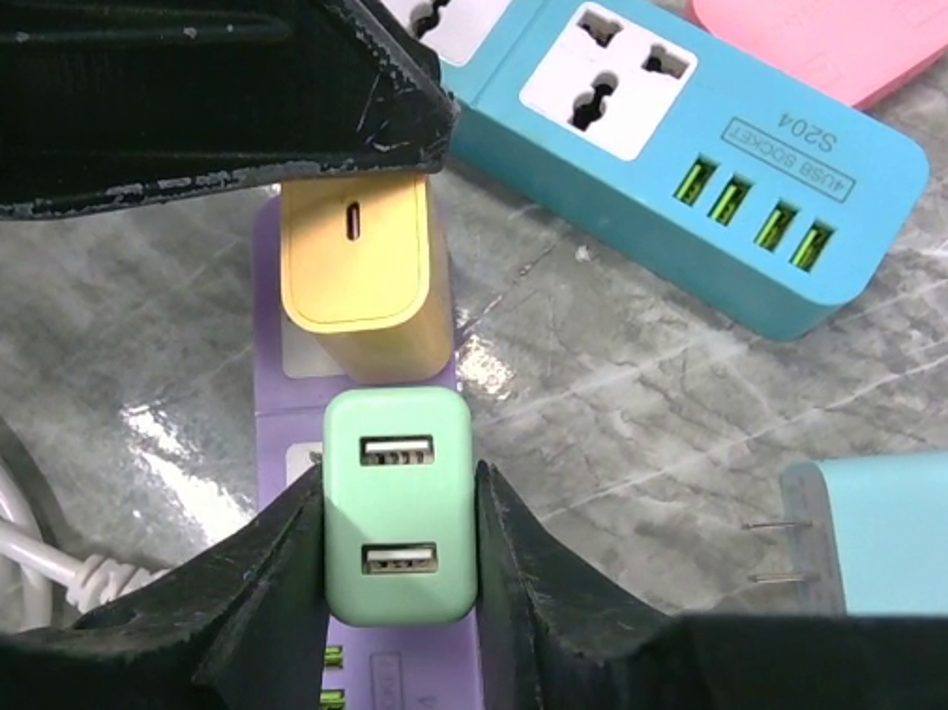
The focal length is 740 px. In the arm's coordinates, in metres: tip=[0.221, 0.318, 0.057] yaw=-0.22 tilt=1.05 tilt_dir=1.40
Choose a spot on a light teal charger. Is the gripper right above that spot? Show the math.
Light teal charger: at (401, 557)
Where the gripper would land: (403, 486)
Gap right in the picture: about 0.002 m
Gap up in the picture: about -0.013 m
Picture right, in the arm's axes = (cos(yaw), sin(yaw)) = (cos(-0.22), sin(-0.22)) = (0.976, -0.218)
Picture up, in the arm's axes = (-sin(yaw), cos(yaw)) = (0.218, 0.976)
Move = gap right * picture right + gap up * picture up = 0.002 * (0.976, -0.218) + (-0.013) * (0.218, 0.976) = (-0.001, -0.013) m
Target = tip + move = (0.221, 0.318) + (-0.001, -0.013) = (0.220, 0.305) m
Length of the move = sqrt((-0.001)^2 + (-0.013)^2) = 0.013 m
Lined up (within 0.02 m)? 0.013 < 0.02, so yes
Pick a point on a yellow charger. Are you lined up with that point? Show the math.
Yellow charger: at (364, 240)
Where the gripper would land: (403, 486)
Gap right in the picture: about -0.005 m
Gap up in the picture: about 0.044 m
Picture right, in the arm's axes = (cos(yaw), sin(yaw)) = (cos(-0.22), sin(-0.22)) = (0.976, -0.218)
Picture up, in the arm's axes = (-sin(yaw), cos(yaw)) = (0.218, 0.976)
Move = gap right * picture right + gap up * picture up = -0.005 * (0.976, -0.218) + 0.044 * (0.218, 0.976) = (0.005, 0.044) m
Target = tip + move = (0.221, 0.318) + (0.005, 0.044) = (0.226, 0.362) m
Length of the move = sqrt(0.005^2 + 0.044^2) = 0.044 m
Lined up (within 0.02 m)? 0.044 >= 0.02, so no
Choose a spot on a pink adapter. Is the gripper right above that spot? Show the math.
Pink adapter: at (851, 19)
Where the gripper would land: (403, 486)
Gap right in the picture: about 0.115 m
Gap up in the picture: about 0.126 m
Picture right, in the arm's axes = (cos(yaw), sin(yaw)) = (cos(-0.22), sin(-0.22)) = (0.976, -0.218)
Picture up, in the arm's axes = (-sin(yaw), cos(yaw)) = (0.218, 0.976)
Move = gap right * picture right + gap up * picture up = 0.115 * (0.976, -0.218) + 0.126 * (0.218, 0.976) = (0.140, 0.098) m
Target = tip + move = (0.221, 0.318) + (0.140, 0.098) = (0.361, 0.416) m
Length of the move = sqrt(0.140^2 + 0.098^2) = 0.171 m
Lined up (within 0.02 m)? 0.171 >= 0.02, so no
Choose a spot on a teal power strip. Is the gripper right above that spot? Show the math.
Teal power strip: at (759, 193)
Where the gripper would land: (403, 486)
Gap right in the picture: about 0.083 m
Gap up in the picture: about 0.071 m
Picture right, in the arm's axes = (cos(yaw), sin(yaw)) = (cos(-0.22), sin(-0.22)) = (0.976, -0.218)
Picture up, in the arm's axes = (-sin(yaw), cos(yaw)) = (0.218, 0.976)
Move = gap right * picture right + gap up * picture up = 0.083 * (0.976, -0.218) + 0.071 * (0.218, 0.976) = (0.096, 0.051) m
Target = tip + move = (0.221, 0.318) + (0.096, 0.051) = (0.317, 0.369) m
Length of the move = sqrt(0.096^2 + 0.051^2) = 0.109 m
Lined up (within 0.02 m)? 0.109 >= 0.02, so no
